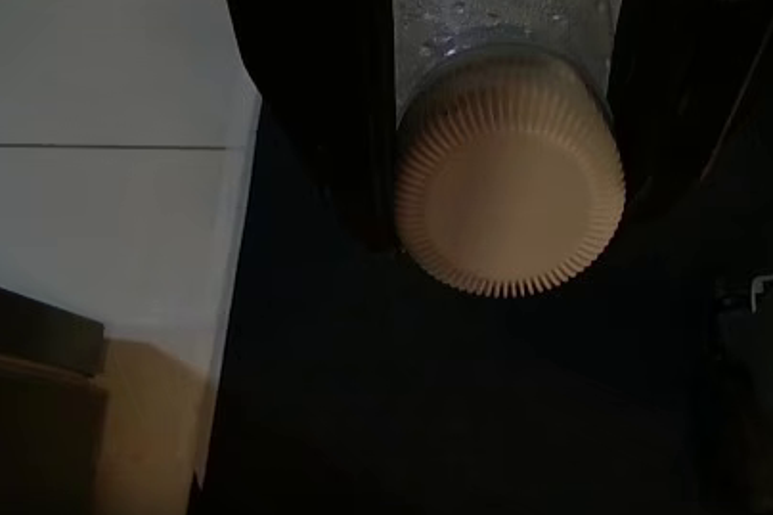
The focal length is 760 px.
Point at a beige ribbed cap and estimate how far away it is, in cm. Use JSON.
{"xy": [507, 180], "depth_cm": 7.9}
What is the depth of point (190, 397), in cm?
61.7
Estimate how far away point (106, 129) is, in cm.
67.3
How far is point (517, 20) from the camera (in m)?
0.096
